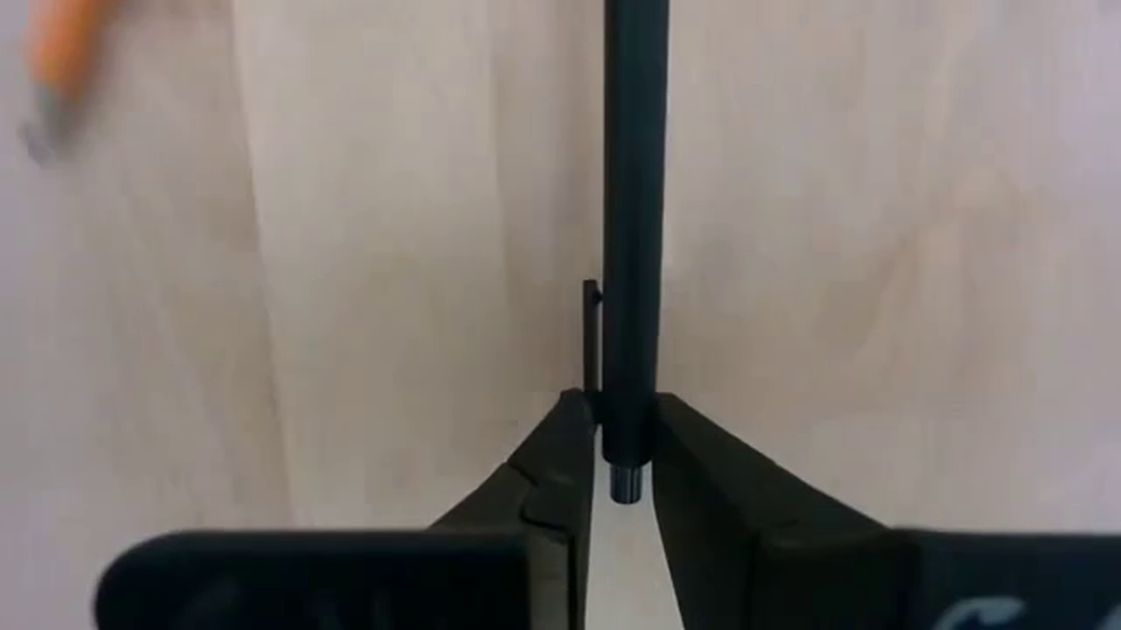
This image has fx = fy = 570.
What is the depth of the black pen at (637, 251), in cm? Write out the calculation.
True size ≈ 1.0 cm
Opposite edges: (603, 251), (661, 252)
Size in the image = √((661 − 603)² + (252 − 251)²) = 58 px
Distance = focal length × true size ÷ size in the image = 570 × 1.0 ÷ 58 = 9.8 cm
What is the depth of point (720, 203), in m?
0.124
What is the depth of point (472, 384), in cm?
12.2
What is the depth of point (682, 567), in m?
0.082
